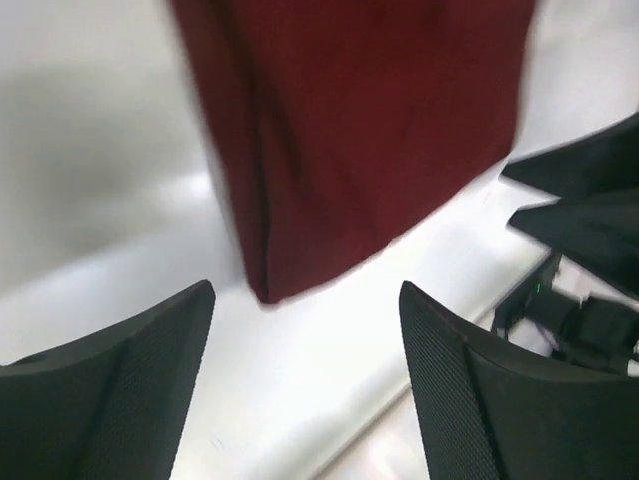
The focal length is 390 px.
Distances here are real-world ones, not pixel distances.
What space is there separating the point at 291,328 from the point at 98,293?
120 millimetres

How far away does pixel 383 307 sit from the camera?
31.0 centimetres

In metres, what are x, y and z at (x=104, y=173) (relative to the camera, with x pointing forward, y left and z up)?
(0.133, 0.073, 0.022)

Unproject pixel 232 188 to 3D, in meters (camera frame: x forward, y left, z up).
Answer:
(0.168, 0.037, 0.022)

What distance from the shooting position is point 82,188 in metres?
0.131

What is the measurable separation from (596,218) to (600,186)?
0.070 m

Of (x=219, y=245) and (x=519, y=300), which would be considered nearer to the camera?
(x=219, y=245)

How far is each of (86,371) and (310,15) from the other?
13.9 centimetres

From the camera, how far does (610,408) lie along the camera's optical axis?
0.045 meters

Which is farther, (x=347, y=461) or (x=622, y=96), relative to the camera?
(x=622, y=96)

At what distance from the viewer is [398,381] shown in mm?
405

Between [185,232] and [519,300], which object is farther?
[519,300]

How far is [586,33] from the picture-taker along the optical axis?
0.342m

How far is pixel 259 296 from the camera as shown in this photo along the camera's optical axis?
205 millimetres

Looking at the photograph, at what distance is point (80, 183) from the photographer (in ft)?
0.425

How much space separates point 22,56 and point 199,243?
3.43 inches

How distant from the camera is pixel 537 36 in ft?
0.943
